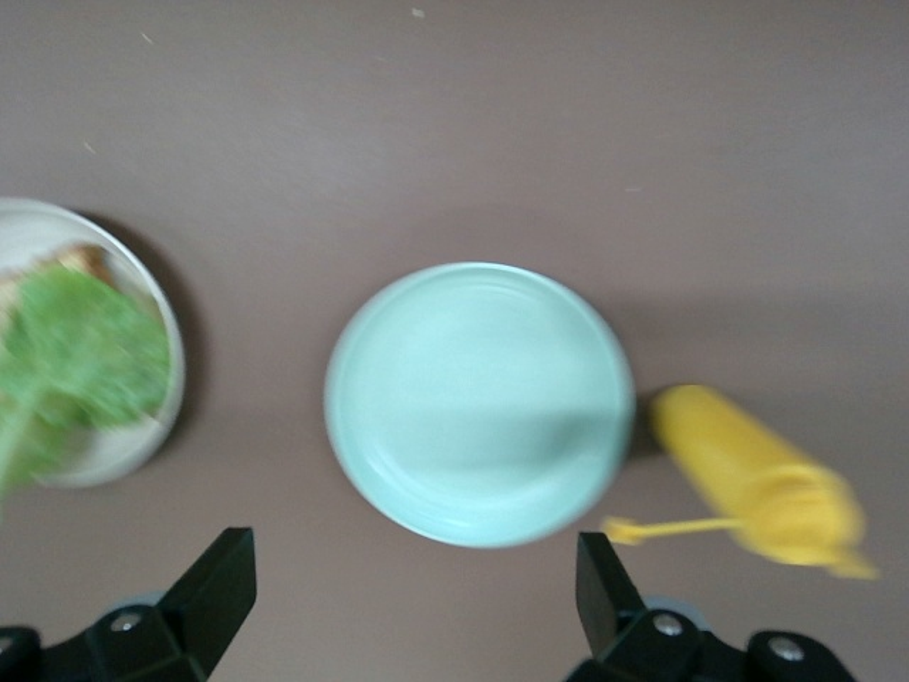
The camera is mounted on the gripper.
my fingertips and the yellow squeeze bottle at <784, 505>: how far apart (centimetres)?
17.4
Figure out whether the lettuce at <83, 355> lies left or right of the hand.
left
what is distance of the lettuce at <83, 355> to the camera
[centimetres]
36.0
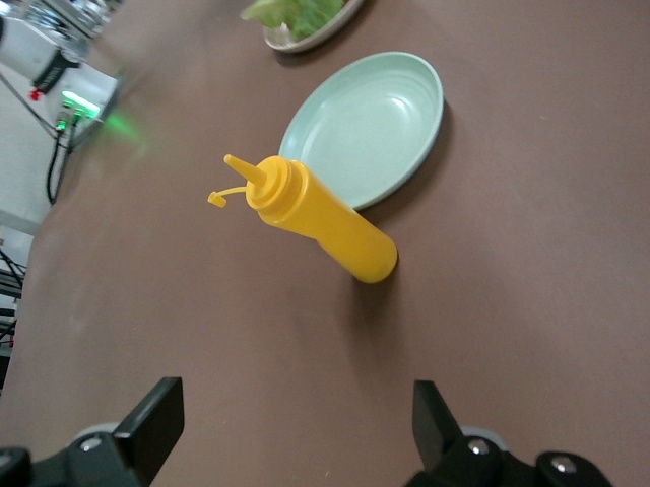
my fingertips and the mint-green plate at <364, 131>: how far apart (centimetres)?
32.4
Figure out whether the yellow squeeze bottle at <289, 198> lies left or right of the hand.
left
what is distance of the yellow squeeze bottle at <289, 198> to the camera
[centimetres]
24.1
